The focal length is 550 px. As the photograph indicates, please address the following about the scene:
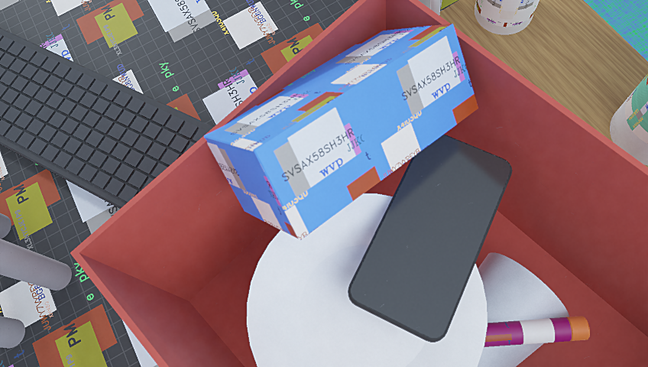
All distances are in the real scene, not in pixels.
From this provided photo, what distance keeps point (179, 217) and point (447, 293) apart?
0.691ft

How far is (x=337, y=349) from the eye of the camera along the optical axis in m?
0.418

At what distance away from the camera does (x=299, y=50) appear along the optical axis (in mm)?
661

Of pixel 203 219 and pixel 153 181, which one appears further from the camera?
pixel 203 219

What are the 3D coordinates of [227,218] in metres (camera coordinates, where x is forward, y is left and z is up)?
(0.492, 0.087, -0.031)

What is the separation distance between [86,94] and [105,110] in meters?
0.034

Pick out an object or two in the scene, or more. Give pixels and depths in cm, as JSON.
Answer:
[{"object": "box", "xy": [345, 126], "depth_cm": 34.1}, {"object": "keyboard", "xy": [86, 123], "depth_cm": 63.6}, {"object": "phone", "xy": [431, 238], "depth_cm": 39.5}]

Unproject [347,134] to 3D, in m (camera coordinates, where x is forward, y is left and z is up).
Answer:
(0.343, -0.015, 0.031)

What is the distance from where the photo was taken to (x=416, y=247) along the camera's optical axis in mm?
393

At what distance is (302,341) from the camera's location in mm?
417

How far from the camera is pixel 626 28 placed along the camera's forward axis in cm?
164.9

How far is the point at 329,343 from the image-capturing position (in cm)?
41.8

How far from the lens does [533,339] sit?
0.434 meters

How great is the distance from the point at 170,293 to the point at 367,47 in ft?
0.946

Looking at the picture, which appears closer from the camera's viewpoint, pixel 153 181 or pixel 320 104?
pixel 320 104

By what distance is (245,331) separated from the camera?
0.546 metres

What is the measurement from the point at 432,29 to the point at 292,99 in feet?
0.364

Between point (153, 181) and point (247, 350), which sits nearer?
point (153, 181)
